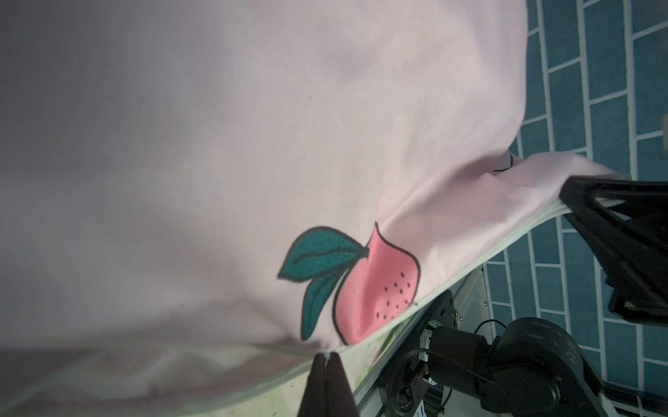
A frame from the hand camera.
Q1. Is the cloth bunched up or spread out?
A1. Mostly spread out

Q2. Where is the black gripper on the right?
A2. It is at the corner of the pale cloth, in front of the blue tiled wall.

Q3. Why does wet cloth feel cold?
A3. Evaporating water carries heat away from the cloth and your skin.

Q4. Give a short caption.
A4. Robot arms handling a fruit-print cloth

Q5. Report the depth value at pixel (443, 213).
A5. Somewhere near 0.120 metres.

